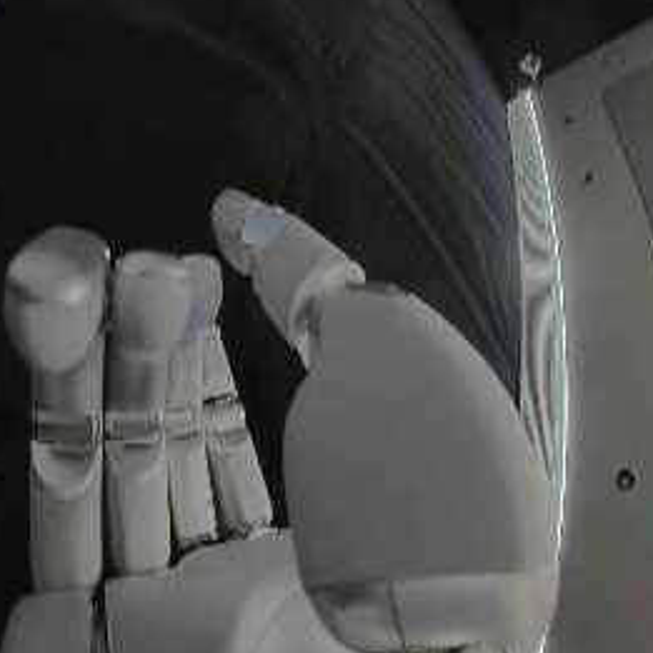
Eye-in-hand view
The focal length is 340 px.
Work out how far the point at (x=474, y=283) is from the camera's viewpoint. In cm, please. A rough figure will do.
120 cm.
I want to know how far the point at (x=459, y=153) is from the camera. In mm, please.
1357 mm.
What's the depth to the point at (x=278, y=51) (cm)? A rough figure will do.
78 cm.
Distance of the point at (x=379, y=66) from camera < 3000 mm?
Yes.
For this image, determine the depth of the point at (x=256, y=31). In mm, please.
736 mm.
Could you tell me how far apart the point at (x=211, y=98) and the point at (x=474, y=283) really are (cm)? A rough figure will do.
101 cm.
